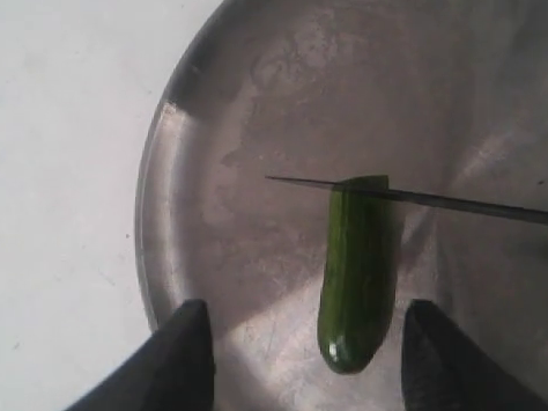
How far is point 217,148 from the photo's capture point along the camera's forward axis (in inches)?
10.38

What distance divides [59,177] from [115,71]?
0.196 feet

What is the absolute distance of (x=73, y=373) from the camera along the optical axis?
266mm

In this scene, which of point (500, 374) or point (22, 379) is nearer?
point (500, 374)

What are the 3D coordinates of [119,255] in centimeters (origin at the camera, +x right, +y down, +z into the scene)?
(-7.2, 2.3, 27.1)

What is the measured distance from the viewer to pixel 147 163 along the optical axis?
259mm

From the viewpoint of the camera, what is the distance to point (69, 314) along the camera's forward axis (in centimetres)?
27.2

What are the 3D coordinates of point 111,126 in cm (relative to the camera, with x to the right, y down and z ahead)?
(-8.0, -3.9, 28.5)

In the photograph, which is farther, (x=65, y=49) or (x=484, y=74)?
(x=65, y=49)

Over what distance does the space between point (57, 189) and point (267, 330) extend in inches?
5.04

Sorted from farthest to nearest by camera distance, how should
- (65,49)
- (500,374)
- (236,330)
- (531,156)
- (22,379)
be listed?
(65,49), (22,379), (236,330), (531,156), (500,374)

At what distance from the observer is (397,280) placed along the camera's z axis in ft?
0.746

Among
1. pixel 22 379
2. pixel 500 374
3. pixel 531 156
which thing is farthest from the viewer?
pixel 22 379

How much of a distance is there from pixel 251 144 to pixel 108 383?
0.606ft

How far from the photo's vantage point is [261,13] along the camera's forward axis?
0.262 meters

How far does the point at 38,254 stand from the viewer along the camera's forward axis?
28.3 centimetres

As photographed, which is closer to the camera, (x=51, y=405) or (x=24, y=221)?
(x=51, y=405)

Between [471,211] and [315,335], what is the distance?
82 mm

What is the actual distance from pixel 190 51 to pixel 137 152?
5.5cm

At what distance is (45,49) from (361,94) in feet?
0.560

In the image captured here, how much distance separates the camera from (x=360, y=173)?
0.805 ft

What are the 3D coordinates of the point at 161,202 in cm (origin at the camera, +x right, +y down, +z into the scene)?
(-5.1, -0.2, 25.9)

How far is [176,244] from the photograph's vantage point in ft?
0.843
